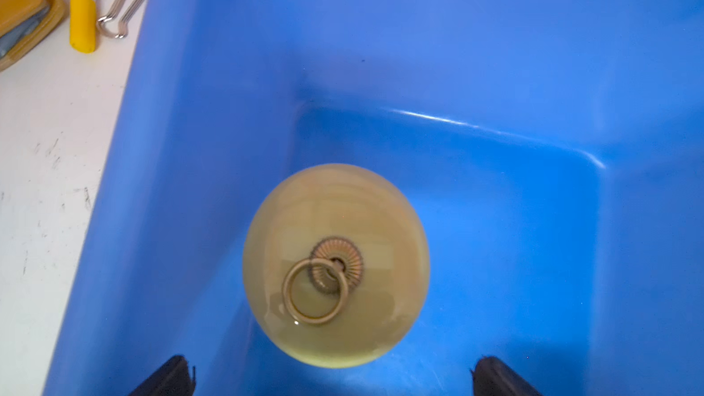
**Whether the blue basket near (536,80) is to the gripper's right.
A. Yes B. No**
A.

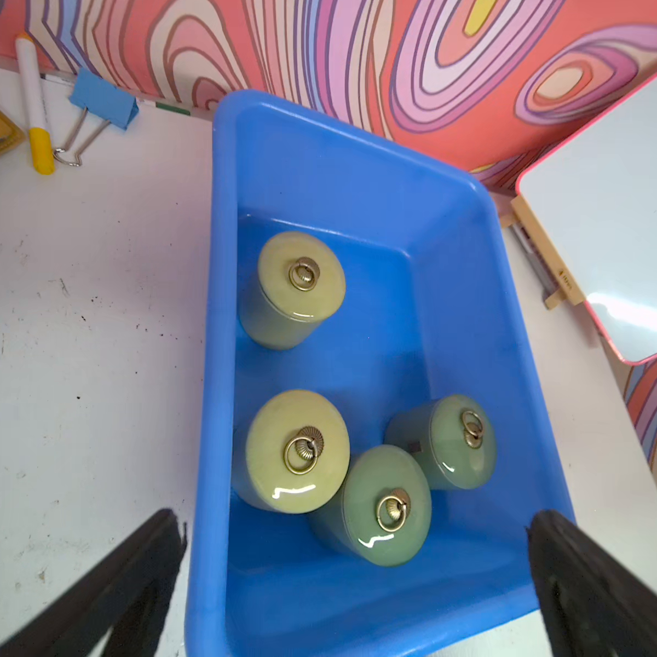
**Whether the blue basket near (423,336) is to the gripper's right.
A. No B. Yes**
B.

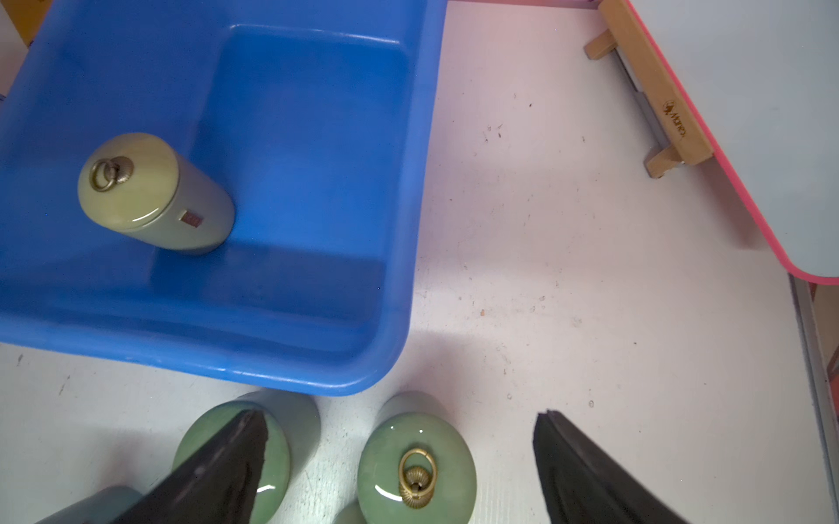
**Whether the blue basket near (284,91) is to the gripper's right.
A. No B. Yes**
A.

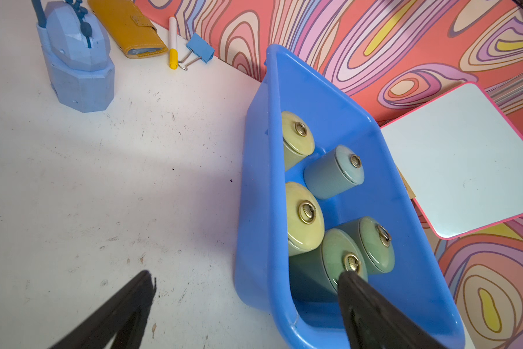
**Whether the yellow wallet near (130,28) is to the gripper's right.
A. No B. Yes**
A.

